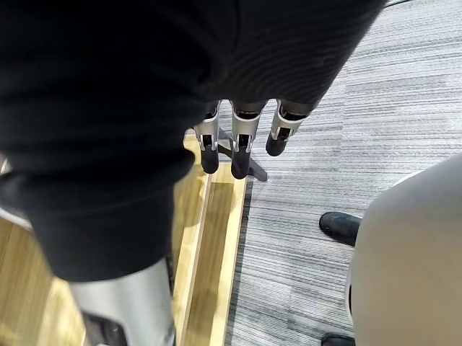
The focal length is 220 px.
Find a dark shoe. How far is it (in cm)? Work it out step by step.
Pixel: (341, 226)
Endpoints: (335, 239), (342, 212)
Apparent span = sqrt((342 - 335)^2 + (239 - 212)^2) = 28 px
True span ≈ 6.4 cm
Depth = focal length * true span / apparent span = 220 * 6.4 / 28 = 50.3 cm
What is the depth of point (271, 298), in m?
0.535
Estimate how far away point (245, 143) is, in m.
0.151
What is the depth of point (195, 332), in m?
0.492
